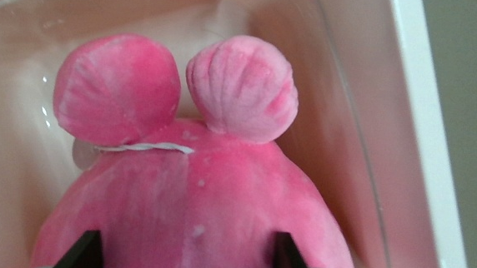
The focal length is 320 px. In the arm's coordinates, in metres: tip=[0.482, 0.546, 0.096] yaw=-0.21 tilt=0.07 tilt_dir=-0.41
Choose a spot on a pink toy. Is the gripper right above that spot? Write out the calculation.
Pink toy: pixel (188, 213)
Where the gripper would land: (190, 242)
Gap right in the image ≈ -0.001 m
Gap up in the image ≈ 0.019 m
Image right, in the arm's axes = (cos(yaw), sin(yaw)) = (cos(-0.21), sin(-0.21)) = (0.978, -0.208)
Image up, in the arm's axes = (-sin(yaw), cos(yaw)) = (0.208, 0.978)
Move = gap right * image right + gap up * image up = -0.001 * (0.978, -0.208) + 0.019 * (0.208, 0.978) = (0.003, 0.019) m
Target = tip + move = (0.482, 0.546) + (0.003, 0.019) = (0.485, 0.565) m
Length of the move = sqrt(0.003^2 + 0.019^2) = 0.019 m
Lined up (within 0.02 m)? 0.019 < 0.02, so yes
